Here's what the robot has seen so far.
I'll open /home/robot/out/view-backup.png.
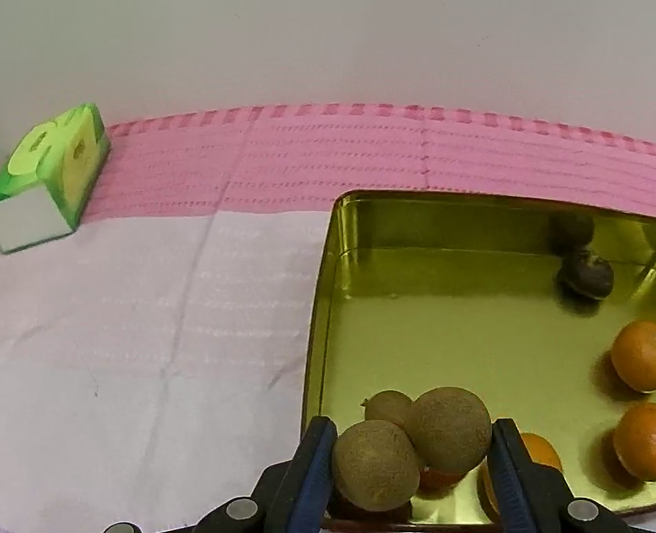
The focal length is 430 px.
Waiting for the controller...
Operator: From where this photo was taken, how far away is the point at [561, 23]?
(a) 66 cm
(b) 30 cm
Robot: b
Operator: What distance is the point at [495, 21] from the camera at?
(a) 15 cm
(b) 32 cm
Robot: b
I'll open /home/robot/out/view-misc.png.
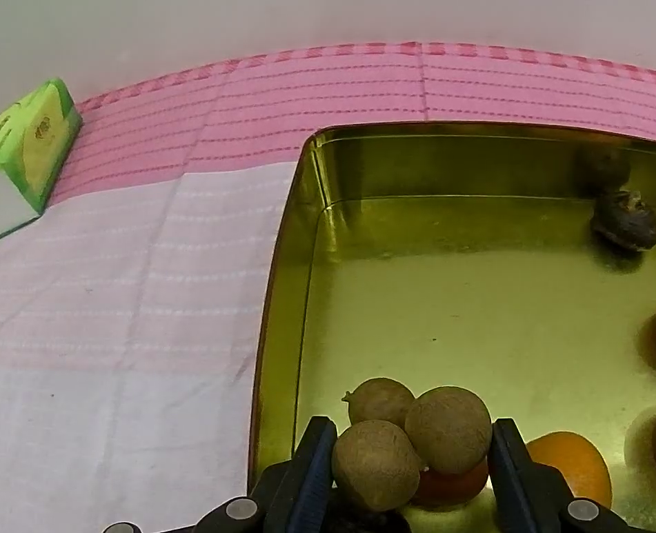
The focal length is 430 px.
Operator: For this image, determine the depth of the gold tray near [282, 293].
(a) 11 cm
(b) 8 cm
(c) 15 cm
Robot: c
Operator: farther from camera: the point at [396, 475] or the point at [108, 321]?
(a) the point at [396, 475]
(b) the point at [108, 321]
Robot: b
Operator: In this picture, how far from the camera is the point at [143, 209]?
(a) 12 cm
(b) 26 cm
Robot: b
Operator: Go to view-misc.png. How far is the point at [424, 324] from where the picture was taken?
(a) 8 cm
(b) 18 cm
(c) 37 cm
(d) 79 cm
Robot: b
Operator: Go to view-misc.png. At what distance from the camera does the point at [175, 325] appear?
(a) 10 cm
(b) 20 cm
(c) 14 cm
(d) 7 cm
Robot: b
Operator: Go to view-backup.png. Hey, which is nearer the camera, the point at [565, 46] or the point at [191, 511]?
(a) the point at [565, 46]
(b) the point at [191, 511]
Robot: b
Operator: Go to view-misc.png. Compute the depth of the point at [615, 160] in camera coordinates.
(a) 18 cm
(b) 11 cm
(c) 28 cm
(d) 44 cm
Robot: a
